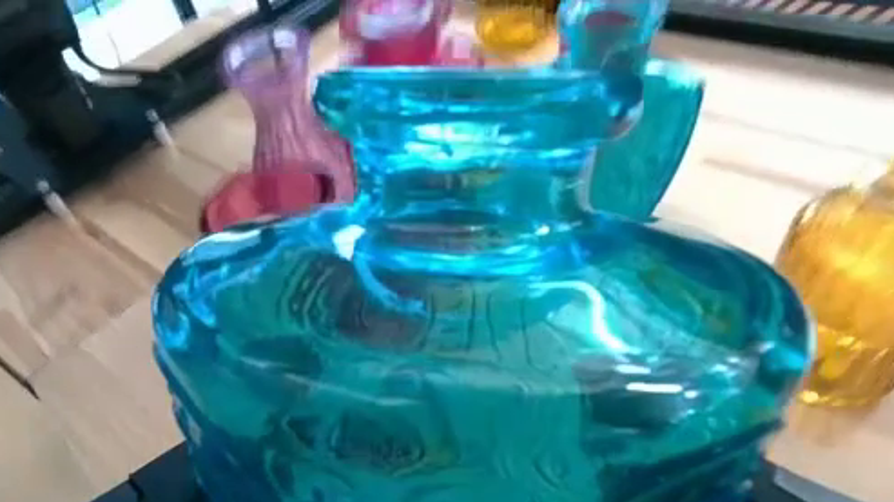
gripper approach offset of the yellow vase near x=862, y=261 = 103 millimeters
the yellow vase near x=862, y=261 left/right of gripper = Right
the yellow vase near x=862, y=261 offset above or below gripper aim (wrist camera) = Up by 5 millimeters
